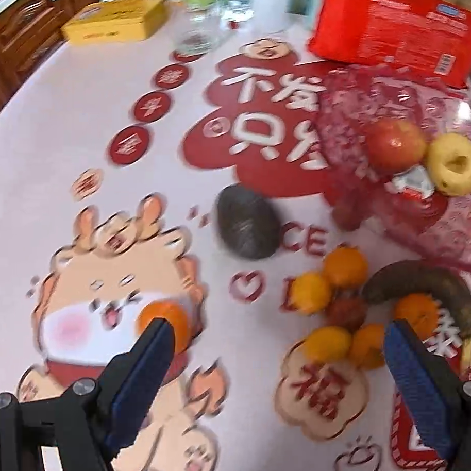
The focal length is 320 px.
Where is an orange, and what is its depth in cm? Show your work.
Pixel: (344, 266)
Edges: (323, 266), (367, 266)
Size in pixels = 367 - 323 = 44 px
Physical size: about 3.8 cm
Distance from the camera = focal length * physical size / size in pixels = 320 * 3.8 / 44 = 27.6 cm
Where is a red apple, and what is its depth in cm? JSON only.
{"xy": [396, 145], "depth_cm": 29.8}
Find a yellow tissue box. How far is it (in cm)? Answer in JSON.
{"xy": [129, 19], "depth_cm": 39.3}
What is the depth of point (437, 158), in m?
0.312
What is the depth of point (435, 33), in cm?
35.8
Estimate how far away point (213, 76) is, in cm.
39.5
